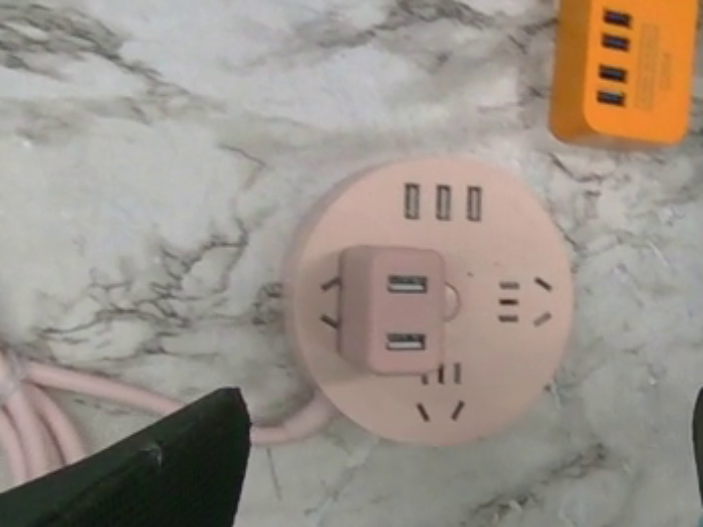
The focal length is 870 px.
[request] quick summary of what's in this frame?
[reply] A round pink power strip with a pink two-port USB adapter on it, a pink cable to the left, an orange four-port USB device at the top right, and dark gripper fingers at the edges.
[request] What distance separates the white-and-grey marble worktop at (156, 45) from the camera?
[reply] 0.330 m
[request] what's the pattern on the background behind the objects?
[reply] dark grey veins on white
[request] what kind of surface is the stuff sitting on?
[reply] a marble-look surface
